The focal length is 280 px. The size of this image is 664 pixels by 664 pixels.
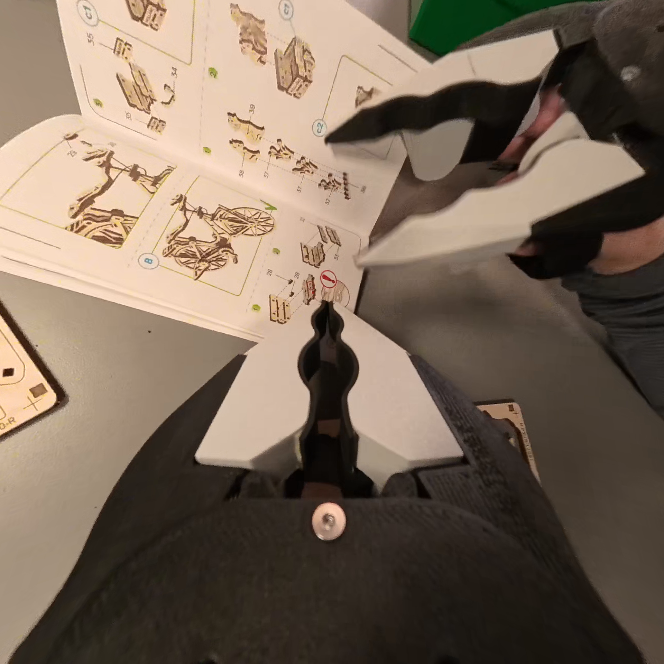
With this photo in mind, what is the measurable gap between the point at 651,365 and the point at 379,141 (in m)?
0.260

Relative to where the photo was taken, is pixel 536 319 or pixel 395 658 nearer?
pixel 395 658

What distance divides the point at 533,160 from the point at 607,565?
249 millimetres

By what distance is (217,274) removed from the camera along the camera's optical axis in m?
0.145

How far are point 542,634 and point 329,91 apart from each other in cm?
19.2

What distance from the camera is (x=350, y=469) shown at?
14.0 cm

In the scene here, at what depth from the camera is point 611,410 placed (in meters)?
0.222

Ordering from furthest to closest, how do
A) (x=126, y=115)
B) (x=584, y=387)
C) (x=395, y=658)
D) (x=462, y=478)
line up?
(x=584, y=387)
(x=126, y=115)
(x=462, y=478)
(x=395, y=658)

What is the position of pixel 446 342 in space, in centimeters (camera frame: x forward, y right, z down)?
(18.4, 7.6, 0.7)

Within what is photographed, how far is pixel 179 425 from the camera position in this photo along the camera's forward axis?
0.236 feet

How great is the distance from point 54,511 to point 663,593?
355 millimetres

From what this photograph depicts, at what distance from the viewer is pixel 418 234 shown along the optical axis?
0.108 m

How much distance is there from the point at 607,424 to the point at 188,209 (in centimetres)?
32.8

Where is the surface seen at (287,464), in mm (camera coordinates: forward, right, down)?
(69, -11, 33)

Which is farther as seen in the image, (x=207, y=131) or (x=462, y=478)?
(x=207, y=131)

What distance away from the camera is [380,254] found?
0.379 ft

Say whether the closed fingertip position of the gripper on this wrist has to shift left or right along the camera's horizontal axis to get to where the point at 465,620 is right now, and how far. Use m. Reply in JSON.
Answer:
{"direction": "right", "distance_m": 0.019}

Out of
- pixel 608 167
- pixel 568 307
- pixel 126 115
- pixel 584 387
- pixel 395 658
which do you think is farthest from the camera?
pixel 568 307

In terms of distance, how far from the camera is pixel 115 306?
4.94 inches

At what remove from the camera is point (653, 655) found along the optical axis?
0.173m

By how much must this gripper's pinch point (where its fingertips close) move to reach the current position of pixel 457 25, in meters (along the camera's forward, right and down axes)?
(0.097, 0.112, -0.260)

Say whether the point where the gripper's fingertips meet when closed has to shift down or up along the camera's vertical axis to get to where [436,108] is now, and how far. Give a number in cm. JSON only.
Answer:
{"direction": "up", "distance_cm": 8.6}

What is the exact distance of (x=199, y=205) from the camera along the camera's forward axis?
0.495 ft

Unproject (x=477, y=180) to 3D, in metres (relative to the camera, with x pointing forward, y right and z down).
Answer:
(0.242, 0.126, -0.132)

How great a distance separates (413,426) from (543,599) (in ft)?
0.117

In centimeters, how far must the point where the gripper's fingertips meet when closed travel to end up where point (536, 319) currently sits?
17.5

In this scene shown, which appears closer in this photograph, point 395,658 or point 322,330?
point 395,658
